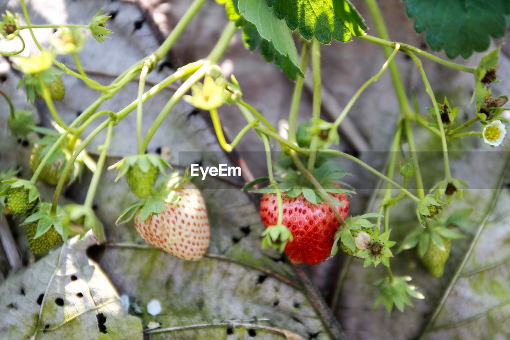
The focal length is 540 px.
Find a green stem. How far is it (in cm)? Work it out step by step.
Location: (338, 153)
Endpoints: (253, 127), (418, 199)
Apparent span = √((418 − 253)² + (199 − 127)²) = 180 px
Actual span ≈ 5.8 cm
Distance = focal length × actual span / apparent span = 540 × 5.8 / 180 = 17.4 cm
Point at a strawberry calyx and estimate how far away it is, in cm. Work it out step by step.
Location: (304, 185)
Endpoints: (245, 185), (349, 185)
Apparent span = 349 − 245 = 104 px
Actual span ≈ 3.6 cm
Distance = focal length × actual span / apparent span = 540 × 3.6 / 104 = 18.7 cm
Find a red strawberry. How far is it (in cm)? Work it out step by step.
Location: (305, 225)
Endpoints: (261, 201), (333, 241)
Apparent span = √((333 − 261)² + (241 − 201)²) = 82 px
Actual span ≈ 2.8 cm
Distance = focal length × actual span / apparent span = 540 × 2.8 / 82 = 18.4 cm
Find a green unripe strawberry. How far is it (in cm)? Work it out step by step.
Location: (48, 167)
Endpoints: (32, 154), (68, 182)
Apparent span = √((68 − 32)² + (182 − 154)²) = 46 px
Actual span ≈ 1.8 cm
Distance = focal length × actual span / apparent span = 540 × 1.8 / 46 = 21.1 cm
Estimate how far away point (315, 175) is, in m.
0.188
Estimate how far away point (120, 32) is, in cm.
22.4
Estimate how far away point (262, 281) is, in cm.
20.7
